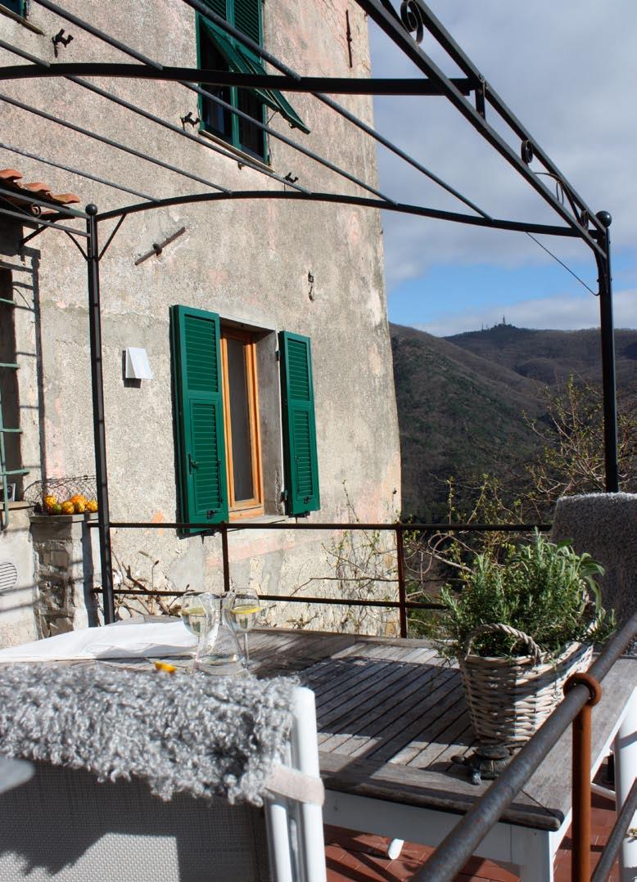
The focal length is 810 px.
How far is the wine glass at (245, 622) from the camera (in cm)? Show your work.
Edges: (247, 588), (247, 666)
Physical size ≈ 19.9 cm
Size in the image = 666 − 588 = 78 px
Depth = focal length × physical size / size in the image = 810 × 19.9 / 78 = 206.7 cm
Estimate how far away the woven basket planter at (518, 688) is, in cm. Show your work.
Edges: (459, 663), (591, 663)
Physical size ≈ 28.2 cm
Size in the image = 591 − 459 = 132 px
Depth = focal length × physical size / size in the image = 810 × 28.2 / 132 = 173.0 cm
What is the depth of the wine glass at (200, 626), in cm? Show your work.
Edges: (199, 592), (199, 670)
Physical size ≈ 19.3 cm
Size in the image = 670 − 592 = 78 px
Depth = focal length × physical size / size in the image = 810 × 19.3 / 78 = 200.4 cm
